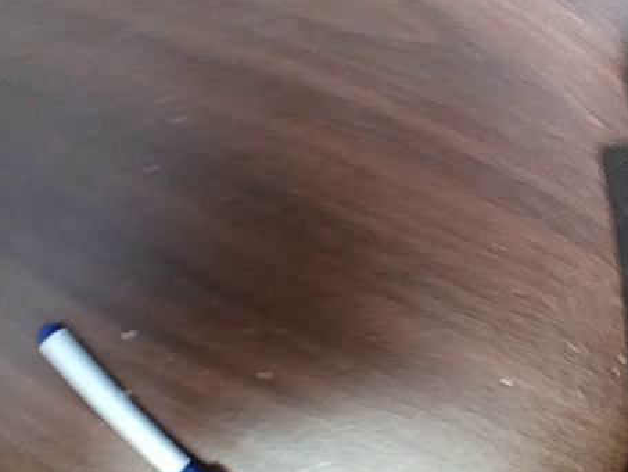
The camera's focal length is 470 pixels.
In the real scene, the point at (539, 208) and the point at (4, 274) are separated by 20.8 centimeters, point to point.
In the real scene, the point at (312, 10) and the point at (476, 127) are separated by 7.6 centimeters, point to point.
In the real scene, the point at (312, 436) and the point at (429, 20) are separated by 16.4 centimeters, point to point.
The range from the camera to the point at (539, 208) is 16.6 centimeters.
The image puts the point at (4, 274) at a depth of 15.3 centimeters.
